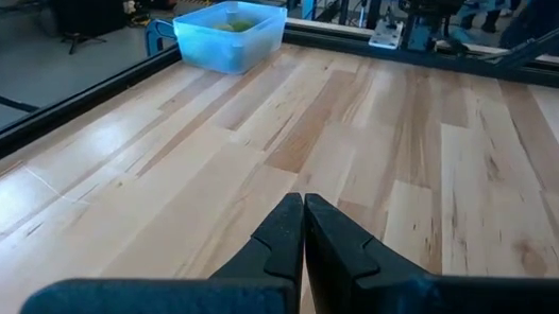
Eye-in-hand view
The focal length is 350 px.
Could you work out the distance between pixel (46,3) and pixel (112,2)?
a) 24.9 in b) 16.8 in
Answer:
a) 24.9 in
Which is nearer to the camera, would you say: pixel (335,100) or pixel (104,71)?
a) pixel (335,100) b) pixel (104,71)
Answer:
a) pixel (335,100)
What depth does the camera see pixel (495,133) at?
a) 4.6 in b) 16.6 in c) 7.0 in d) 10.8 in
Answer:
b) 16.6 in
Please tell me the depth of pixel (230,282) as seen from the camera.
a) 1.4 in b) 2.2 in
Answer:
a) 1.4 in
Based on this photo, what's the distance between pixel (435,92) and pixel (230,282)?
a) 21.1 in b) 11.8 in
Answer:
a) 21.1 in
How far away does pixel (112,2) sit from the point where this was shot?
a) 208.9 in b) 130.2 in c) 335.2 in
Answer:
b) 130.2 in
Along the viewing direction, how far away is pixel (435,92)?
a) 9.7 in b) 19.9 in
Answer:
b) 19.9 in
